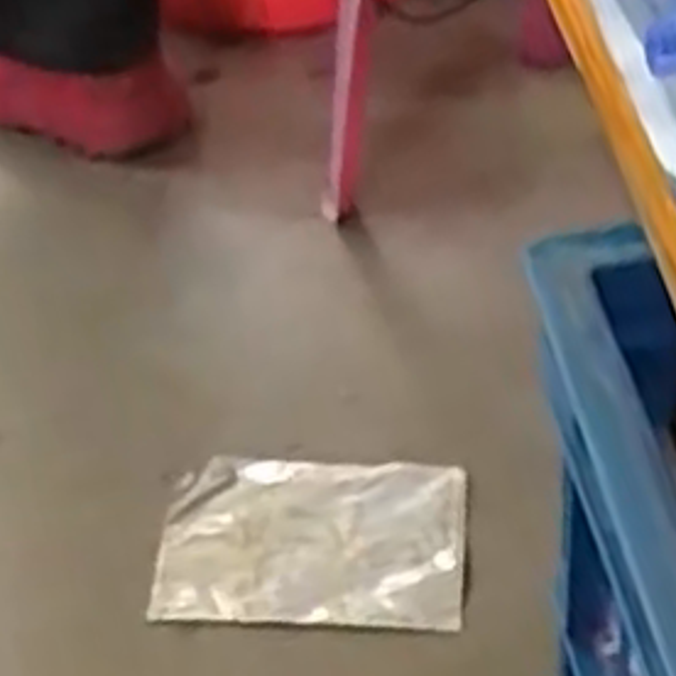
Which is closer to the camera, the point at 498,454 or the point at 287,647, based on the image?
the point at 287,647

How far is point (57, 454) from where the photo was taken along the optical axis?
3.473ft

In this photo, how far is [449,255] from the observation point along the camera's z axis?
1197 millimetres

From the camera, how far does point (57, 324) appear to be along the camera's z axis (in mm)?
1187

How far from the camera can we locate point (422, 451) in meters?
1.071

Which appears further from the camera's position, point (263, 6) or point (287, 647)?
point (263, 6)

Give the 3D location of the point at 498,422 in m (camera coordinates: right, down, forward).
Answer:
(0.118, 0.062, 1.099)

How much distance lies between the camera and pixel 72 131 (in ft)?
4.353

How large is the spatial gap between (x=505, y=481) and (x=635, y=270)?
1.784 feet

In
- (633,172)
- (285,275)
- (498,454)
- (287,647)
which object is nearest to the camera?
(633,172)

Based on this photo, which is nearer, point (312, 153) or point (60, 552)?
point (60, 552)

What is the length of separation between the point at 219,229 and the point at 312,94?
6.36 inches

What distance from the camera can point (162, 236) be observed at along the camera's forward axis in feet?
4.099

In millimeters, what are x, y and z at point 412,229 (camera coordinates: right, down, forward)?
(61, -89, 1217)

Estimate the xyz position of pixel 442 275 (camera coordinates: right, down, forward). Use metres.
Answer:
(0.083, -0.050, 1.193)

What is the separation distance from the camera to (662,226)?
464mm

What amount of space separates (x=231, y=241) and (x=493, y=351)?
249 millimetres

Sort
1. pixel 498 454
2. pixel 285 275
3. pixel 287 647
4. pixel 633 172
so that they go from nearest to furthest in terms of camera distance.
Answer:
pixel 633 172 < pixel 287 647 < pixel 498 454 < pixel 285 275

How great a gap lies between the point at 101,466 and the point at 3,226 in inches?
11.55

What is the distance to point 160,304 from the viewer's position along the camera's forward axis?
1.206 metres

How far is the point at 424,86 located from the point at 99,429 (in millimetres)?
440

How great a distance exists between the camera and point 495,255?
1183 millimetres

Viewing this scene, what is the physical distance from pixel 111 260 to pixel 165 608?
0.378 metres
